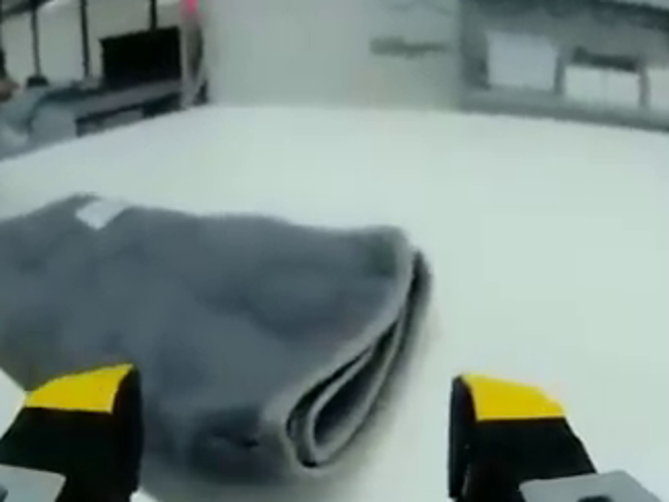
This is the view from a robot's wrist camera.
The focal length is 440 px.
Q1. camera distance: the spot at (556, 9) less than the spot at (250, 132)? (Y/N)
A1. N

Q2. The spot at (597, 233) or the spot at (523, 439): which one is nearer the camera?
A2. the spot at (523, 439)

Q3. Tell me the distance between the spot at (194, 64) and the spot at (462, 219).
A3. about 274.0 centimeters

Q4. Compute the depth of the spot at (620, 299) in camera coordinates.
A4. about 25.7 centimeters

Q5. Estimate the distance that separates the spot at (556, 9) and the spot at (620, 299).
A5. about 259.6 centimeters

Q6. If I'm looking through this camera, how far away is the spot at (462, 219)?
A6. about 39.7 centimeters

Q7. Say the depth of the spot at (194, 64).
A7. about 262.0 centimeters

